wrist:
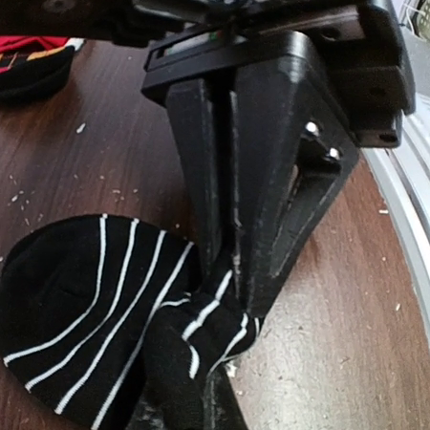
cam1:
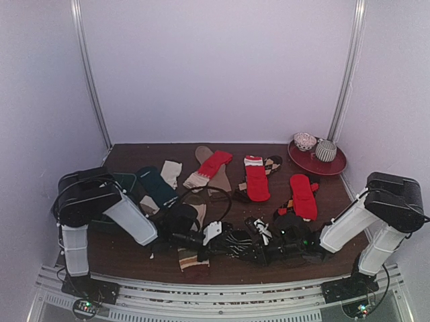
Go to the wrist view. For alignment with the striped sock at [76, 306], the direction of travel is left.
